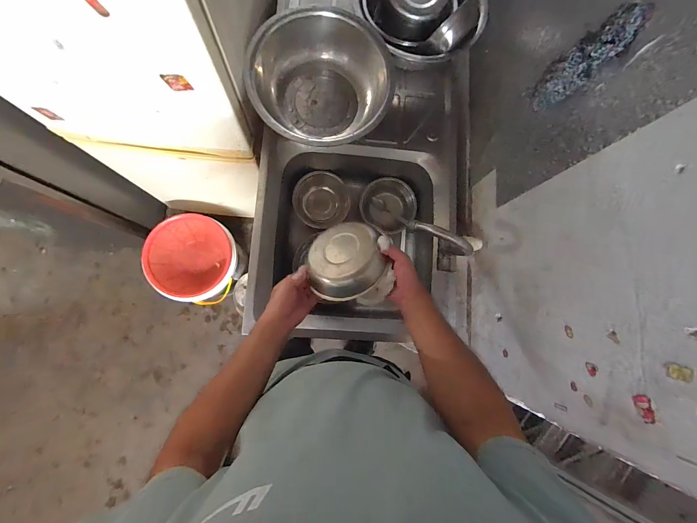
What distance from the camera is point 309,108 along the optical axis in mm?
798

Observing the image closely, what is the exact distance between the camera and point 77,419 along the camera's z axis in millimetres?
1355

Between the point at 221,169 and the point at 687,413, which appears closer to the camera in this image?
the point at 687,413

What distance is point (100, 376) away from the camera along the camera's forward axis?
1.39 meters

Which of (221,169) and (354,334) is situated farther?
(221,169)

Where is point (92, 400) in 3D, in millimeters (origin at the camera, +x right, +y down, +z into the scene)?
(-1173, 635, 1372)

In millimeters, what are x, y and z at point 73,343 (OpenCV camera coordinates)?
(-1277, 383, 1390)

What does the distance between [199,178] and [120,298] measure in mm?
728

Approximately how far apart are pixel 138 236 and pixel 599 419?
166.4cm

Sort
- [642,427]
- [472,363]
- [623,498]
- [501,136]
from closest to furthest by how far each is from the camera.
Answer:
[642,427] < [472,363] < [501,136] < [623,498]

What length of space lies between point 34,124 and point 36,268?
1061mm

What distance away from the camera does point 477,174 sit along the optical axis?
75.0 cm

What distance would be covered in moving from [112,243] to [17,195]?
18.58 inches

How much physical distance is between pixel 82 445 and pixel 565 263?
6.444 ft

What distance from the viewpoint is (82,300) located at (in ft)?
4.69

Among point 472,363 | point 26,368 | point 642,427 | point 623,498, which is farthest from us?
point 26,368

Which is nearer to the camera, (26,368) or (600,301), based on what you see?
(600,301)

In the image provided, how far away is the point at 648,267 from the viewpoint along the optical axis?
340 mm

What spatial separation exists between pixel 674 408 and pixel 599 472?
110.6 centimetres

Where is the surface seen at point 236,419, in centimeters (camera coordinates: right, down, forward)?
(-16.1, 22.6, 42.9)

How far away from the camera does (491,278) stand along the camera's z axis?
0.65 m

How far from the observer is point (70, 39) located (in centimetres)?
47.3

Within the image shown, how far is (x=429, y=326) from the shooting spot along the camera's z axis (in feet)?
1.64
